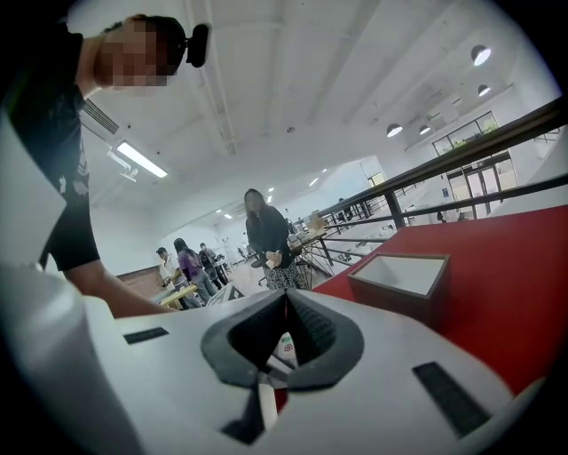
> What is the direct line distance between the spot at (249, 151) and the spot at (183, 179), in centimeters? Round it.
199 centimeters.
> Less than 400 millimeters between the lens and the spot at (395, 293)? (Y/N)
Y.
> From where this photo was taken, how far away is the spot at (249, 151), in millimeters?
3372 millimeters.
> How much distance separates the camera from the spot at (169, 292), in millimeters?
2049 millimeters.
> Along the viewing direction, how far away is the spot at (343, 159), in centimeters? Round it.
402 centimeters.
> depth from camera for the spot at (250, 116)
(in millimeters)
2520 millimeters.
